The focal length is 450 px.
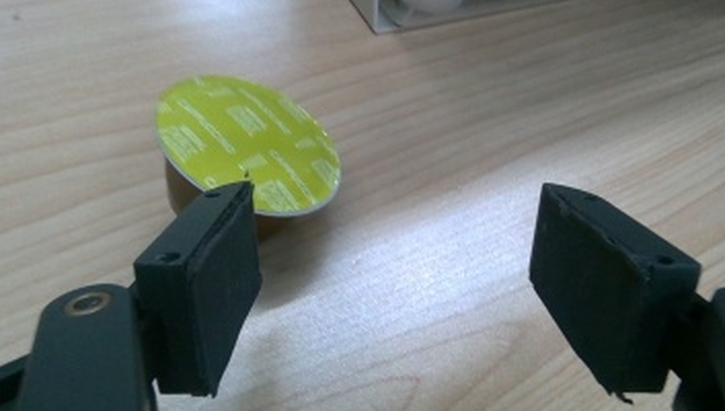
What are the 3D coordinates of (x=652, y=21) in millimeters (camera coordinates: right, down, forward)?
(163, -104, 251)

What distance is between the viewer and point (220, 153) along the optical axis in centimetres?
11.3

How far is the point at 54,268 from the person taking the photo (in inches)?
5.32

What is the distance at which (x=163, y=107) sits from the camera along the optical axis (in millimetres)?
115

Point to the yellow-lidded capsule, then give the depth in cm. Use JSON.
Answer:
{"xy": [249, 159], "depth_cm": 11.7}

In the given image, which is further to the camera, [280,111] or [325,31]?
[325,31]

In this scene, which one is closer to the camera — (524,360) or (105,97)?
(524,360)

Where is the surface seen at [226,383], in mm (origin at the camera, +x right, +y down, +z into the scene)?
(-37, 49, 122)

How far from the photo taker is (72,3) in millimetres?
205

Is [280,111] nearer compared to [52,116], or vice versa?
[280,111]

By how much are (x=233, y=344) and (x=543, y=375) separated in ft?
0.312

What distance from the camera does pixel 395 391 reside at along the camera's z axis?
125 millimetres

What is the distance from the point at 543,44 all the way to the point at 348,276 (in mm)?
165

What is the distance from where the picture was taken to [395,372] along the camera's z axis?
12.8 centimetres

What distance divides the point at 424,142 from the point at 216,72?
0.092 m

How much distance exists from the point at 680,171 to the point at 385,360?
6.00 inches

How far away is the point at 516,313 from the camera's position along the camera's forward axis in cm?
14.2

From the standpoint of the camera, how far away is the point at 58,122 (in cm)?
16.6

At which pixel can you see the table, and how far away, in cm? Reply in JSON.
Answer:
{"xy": [465, 128], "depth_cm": 18.7}
